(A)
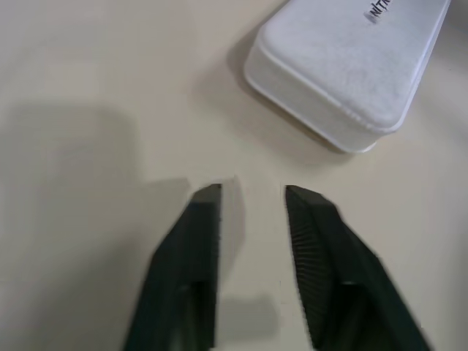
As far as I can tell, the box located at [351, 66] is 12.6cm from the camera.
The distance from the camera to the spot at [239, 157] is 13.5cm.
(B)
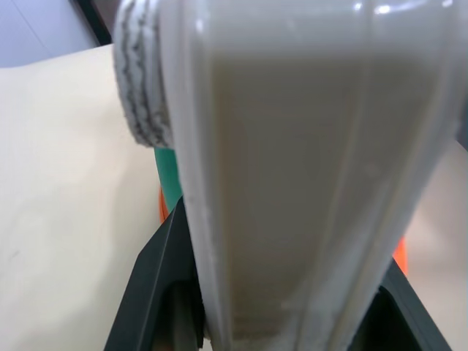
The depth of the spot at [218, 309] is 6.0cm.
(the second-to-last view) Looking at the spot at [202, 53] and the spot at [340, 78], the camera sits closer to the spot at [340, 78].
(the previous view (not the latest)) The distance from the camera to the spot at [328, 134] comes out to 13.9cm.
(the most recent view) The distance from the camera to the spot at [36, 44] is 68.6cm.
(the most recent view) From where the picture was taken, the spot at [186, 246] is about 6.4cm away.
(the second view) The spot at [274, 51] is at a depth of 4.8cm.
